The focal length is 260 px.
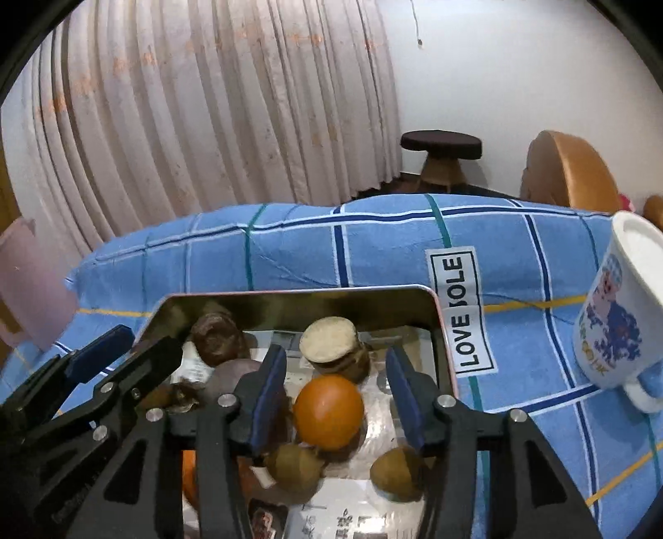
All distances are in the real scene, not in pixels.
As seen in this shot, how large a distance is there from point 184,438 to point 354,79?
6.541ft

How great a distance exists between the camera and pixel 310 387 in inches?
4.71

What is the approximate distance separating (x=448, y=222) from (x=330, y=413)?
14.9cm

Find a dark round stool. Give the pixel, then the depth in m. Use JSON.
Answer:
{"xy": [441, 151], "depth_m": 1.428}

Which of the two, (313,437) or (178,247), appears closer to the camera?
(313,437)

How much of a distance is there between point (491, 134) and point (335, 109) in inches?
51.54

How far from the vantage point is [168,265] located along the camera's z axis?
0.22 metres

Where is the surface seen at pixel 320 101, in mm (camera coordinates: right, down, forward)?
(-80, -1109, 1242)

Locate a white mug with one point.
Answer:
(618, 319)

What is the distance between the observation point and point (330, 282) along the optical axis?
0.18 meters

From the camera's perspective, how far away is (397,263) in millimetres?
172

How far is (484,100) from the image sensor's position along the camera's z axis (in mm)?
1364

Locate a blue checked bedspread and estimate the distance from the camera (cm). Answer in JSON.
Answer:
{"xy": [290, 257], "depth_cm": 19.0}

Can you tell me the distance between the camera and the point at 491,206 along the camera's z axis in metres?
0.17

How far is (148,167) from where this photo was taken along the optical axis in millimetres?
709

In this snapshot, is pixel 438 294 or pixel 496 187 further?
pixel 496 187

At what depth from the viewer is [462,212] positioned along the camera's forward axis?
17.0cm

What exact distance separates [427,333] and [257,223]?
0.530 feet

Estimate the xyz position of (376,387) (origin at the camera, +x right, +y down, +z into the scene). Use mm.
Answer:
(25, 62, 144)

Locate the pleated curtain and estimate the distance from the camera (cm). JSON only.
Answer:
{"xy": [207, 104], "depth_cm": 80.3}
